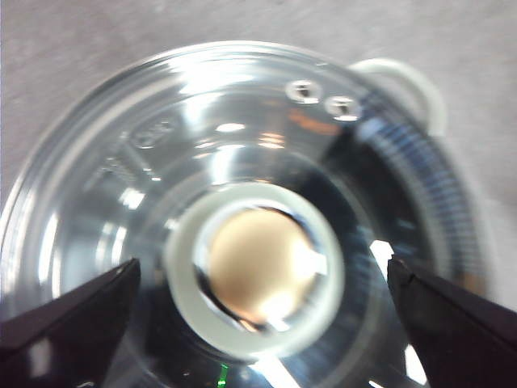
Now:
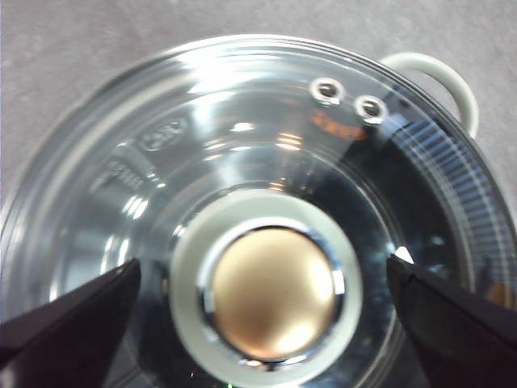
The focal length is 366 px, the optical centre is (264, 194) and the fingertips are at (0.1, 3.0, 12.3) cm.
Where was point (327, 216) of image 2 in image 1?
[311, 204]
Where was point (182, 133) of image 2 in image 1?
[172, 132]
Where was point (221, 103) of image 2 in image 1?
[208, 104]
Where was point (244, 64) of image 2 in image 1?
[227, 68]
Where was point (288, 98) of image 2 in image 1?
[269, 99]
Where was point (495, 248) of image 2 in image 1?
[463, 242]
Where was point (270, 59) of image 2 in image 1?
[250, 63]
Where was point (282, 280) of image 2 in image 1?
[270, 253]
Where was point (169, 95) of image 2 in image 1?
[158, 97]
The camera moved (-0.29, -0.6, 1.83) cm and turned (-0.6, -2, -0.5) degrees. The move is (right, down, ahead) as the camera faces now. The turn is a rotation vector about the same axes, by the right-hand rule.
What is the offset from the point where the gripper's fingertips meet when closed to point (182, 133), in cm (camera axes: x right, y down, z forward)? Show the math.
In image 1: (172, 132)
Lens distortion: small
With the camera's turn undone = (172, 132) rotated by (0.6, 2, 0.5) degrees = (186, 128)
Parallax in y = 128 − 133 = -5 px, too small to triangulate
Estimated depth ≈ 20.5 cm
Right of the camera = (x − centre x) × depth / focal length = (182 − 264) × 20.5 / 366 = -4.6 cm
Down from the camera = (y − centre y) × depth / focal length = (133 − 194) × 20.5 / 366 = -3.4 cm
From the fingertips = (right, down, depth) − fingertips = (-4.6, -3.4, 20.5) − (0.1, 3.0, 12.3) = (-4.7, -6.4, 8.2) cm
Is that point where the fingertips would close? no
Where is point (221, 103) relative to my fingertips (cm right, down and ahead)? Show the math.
In image 1: (208, 104)
Lens distortion: small
With the camera's turn undone = (208, 104) rotated by (0.6, 2, 0.5) degrees = (222, 100)
Parallax in y = 100 − 103 = -3 px, too small to triangulate
Estimated depth ≈ 20.2 cm
Right of the camera = (x − centre x) × depth / focal length = (221 − 264) × 20.2 / 366 = -2.4 cm
Down from the camera = (y − centre y) × depth / focal length = (103 − 194) × 20.2 / 366 = -5.0 cm
From the fingertips = (right, down, depth) − fingertips = (-2.4, -5.0, 20.2) − (0.1, 3.0, 12.3) = (-2.5, -8.0, 7.9) cm
Is that point where the fingertips would close? no
